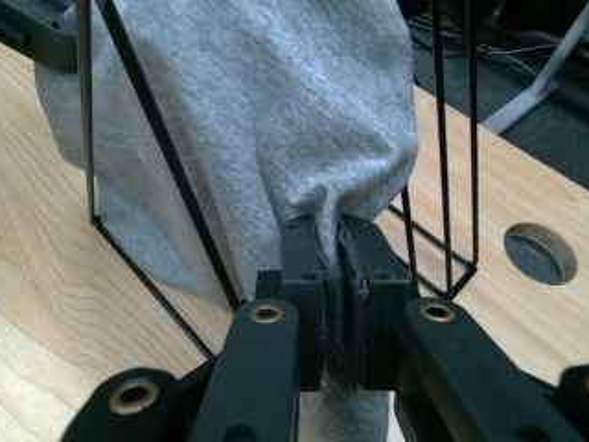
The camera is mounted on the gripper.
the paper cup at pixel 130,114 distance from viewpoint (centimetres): not found
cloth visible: yep
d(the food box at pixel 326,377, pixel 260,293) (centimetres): no food box in this image
